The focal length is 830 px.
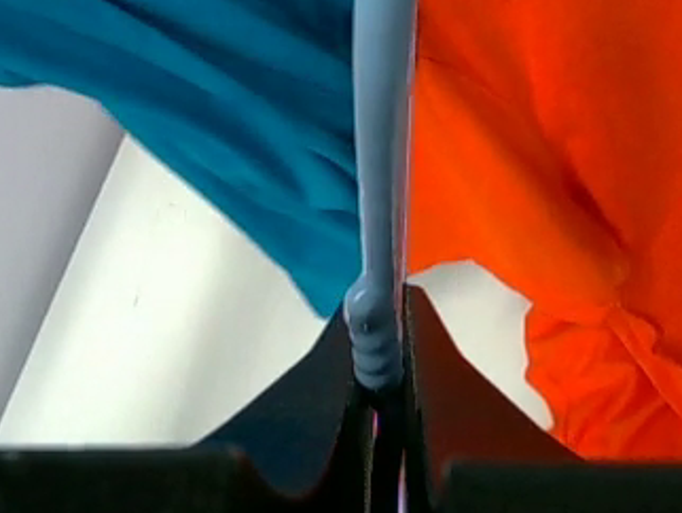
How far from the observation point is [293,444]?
83 millimetres

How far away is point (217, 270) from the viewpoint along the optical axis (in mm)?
804

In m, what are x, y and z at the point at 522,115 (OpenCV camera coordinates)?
(0.088, -0.069, 0.396)

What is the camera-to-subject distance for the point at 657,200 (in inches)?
17.63

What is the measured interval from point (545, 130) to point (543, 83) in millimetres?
29

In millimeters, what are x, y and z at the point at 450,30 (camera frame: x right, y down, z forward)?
(48, -99, 354)

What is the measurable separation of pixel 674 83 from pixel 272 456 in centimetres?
37.1

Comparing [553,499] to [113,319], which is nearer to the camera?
[553,499]

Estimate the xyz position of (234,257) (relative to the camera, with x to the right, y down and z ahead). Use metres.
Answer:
(-0.100, 0.000, 0.797)

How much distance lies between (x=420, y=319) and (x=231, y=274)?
67.3 cm

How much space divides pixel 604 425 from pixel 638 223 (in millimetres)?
158

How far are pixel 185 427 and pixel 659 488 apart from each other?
0.754 m

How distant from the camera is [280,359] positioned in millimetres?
725

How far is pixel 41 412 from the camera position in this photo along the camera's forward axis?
869 mm

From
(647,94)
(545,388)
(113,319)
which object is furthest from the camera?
(113,319)

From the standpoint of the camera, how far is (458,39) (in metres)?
0.359

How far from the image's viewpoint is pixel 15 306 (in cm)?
90.4

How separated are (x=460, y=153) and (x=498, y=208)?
0.139ft

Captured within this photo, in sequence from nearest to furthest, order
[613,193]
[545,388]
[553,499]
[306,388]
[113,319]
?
1. [553,499]
2. [306,388]
3. [613,193]
4. [545,388]
5. [113,319]

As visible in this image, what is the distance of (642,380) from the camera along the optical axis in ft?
1.750

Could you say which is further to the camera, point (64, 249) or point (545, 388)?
point (64, 249)

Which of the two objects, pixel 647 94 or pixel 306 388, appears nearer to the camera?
pixel 306 388

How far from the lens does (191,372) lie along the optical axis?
2.548ft
